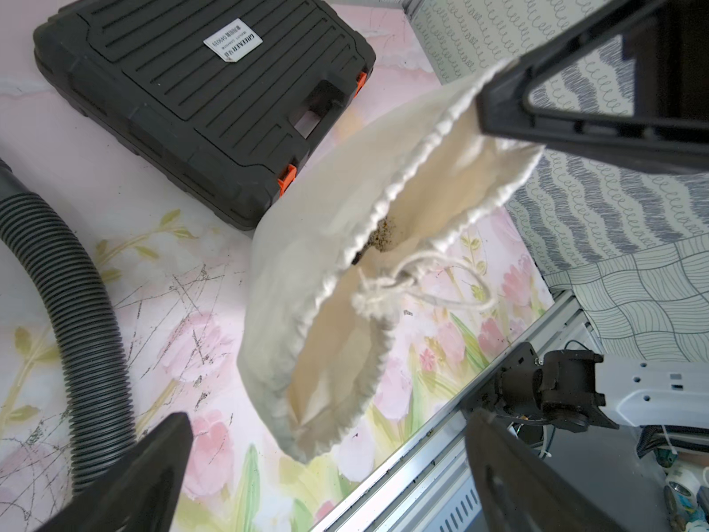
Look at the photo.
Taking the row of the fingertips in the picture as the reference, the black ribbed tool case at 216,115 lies above it.
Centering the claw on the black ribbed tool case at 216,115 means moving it 5 in to the left and 3 in up.
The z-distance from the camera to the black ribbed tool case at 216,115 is 13 in.
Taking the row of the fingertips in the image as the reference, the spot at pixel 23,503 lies below it.
